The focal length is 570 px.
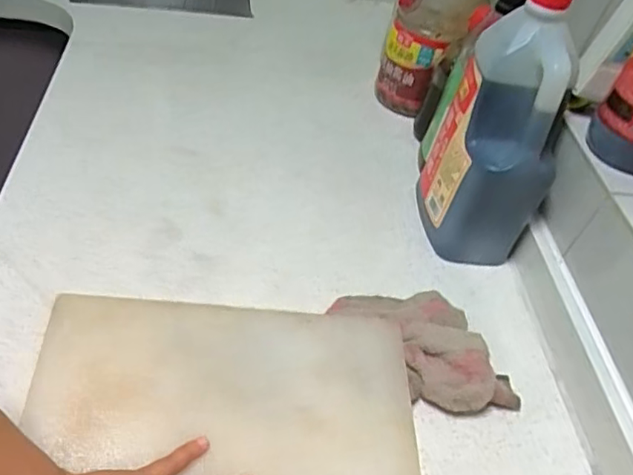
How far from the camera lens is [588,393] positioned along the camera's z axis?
571 mm

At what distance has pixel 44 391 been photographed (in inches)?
16.70

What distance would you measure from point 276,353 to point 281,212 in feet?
0.714

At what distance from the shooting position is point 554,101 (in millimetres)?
554

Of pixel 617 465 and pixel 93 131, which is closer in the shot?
pixel 617 465

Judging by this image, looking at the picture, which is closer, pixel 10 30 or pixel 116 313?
pixel 116 313

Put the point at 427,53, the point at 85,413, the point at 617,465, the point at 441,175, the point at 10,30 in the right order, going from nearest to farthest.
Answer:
1. the point at 85,413
2. the point at 617,465
3. the point at 441,175
4. the point at 427,53
5. the point at 10,30

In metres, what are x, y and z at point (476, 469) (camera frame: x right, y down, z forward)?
(0.129, 0.192, 0.499)

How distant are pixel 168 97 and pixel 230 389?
47.5cm

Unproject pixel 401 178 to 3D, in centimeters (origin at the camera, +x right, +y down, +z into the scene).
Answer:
(10.2, -7.4, 75.6)

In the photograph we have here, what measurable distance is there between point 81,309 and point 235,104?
0.415 m

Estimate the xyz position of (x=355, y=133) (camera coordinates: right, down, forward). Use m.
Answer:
(0.051, -0.148, 0.838)

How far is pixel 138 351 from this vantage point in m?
0.465

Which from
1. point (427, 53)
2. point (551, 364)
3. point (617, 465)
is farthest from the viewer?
point (427, 53)

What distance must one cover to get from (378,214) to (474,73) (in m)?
0.193

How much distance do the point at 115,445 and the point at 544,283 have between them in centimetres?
46.9

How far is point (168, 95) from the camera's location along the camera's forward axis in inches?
31.15

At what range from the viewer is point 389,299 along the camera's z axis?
23.23 inches

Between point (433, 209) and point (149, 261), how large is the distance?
314 mm

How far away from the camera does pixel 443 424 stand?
51.7cm

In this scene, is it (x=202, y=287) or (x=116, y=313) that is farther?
(x=202, y=287)

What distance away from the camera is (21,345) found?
478mm

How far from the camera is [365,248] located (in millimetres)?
652
